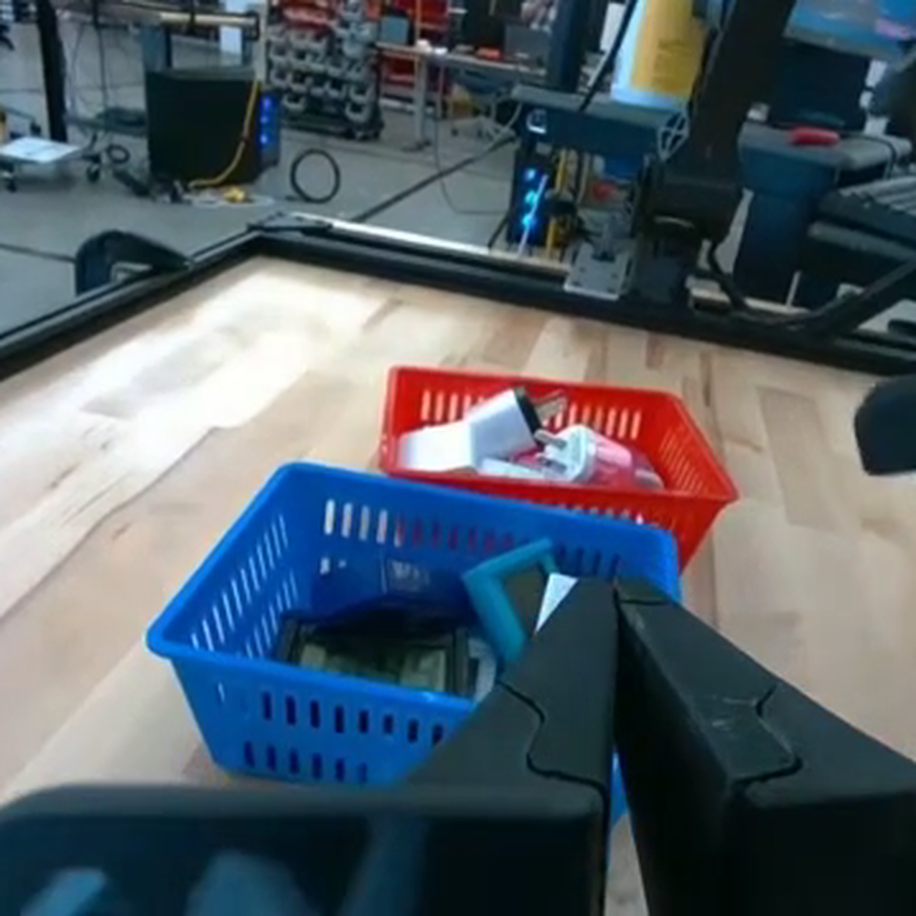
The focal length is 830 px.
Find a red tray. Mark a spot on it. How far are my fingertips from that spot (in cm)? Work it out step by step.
Where the fingertips would meet: pixel (613, 609), depth ≈ 11.0 cm
Red tray: pixel (634, 416), depth ≈ 43.9 cm
Forward = object depth − fingertip depth = 43.9 − 11.0 = 32.9 cm
Right of the fingertips ≈ 4.2 cm
Down from the fingertips ≈ -4.5 cm
Total distance = √(forward² + right² + down²) = √(32.9² + 4.2² + (-4.5)²) = 33.5 cm
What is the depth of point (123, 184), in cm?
389.0
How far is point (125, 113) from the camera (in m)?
4.150
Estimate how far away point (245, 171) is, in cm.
384.2
